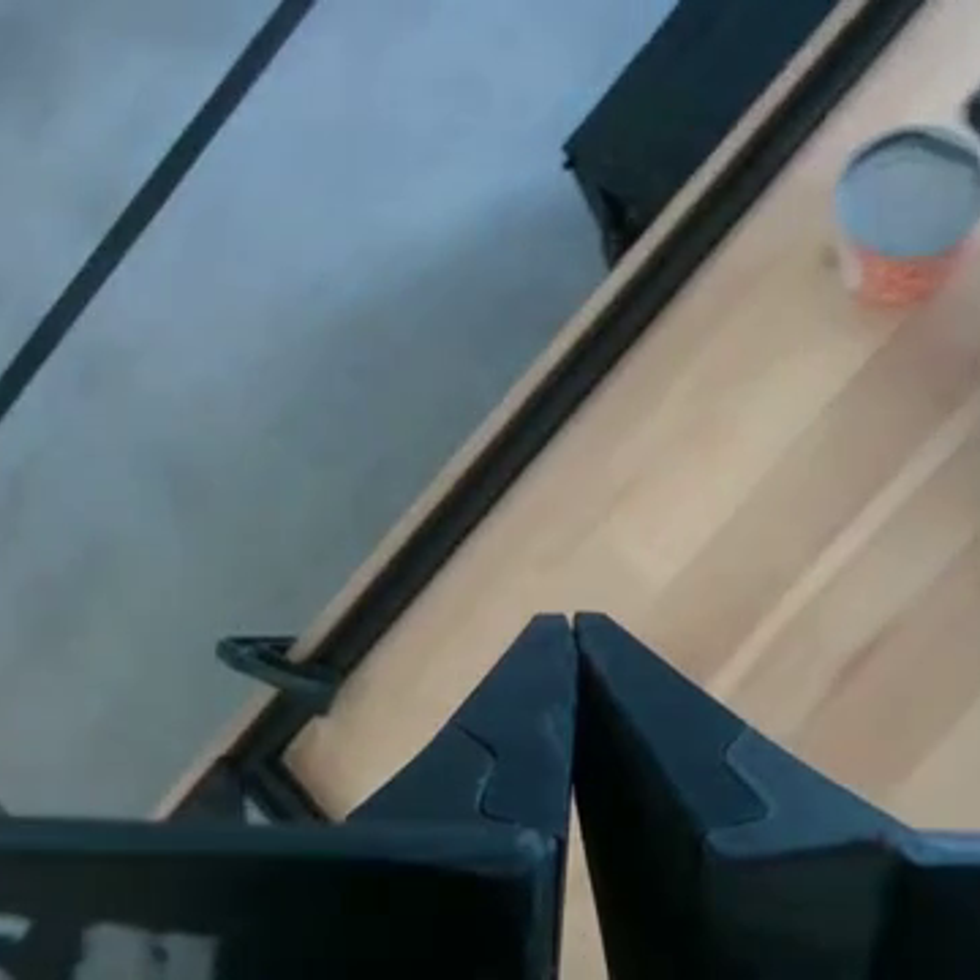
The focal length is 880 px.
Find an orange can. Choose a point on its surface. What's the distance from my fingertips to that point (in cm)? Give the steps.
Where the fingertips would meet: pixel (565, 652), depth ≈ 11.0 cm
Orange can: pixel (916, 181), depth ≈ 39.8 cm
Forward = object depth - fingertip depth = 39.8 - 11.0 = 28.8 cm
Right of the fingertips ≈ 18.6 cm
Down from the fingertips ≈ -16.3 cm
Total distance = √(forward² + right² + down²) = √(28.8² + 18.6² + (-16.3)²) = 38.0 cm
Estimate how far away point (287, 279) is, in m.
1.597
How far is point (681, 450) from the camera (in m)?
0.466
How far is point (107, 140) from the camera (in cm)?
180.8
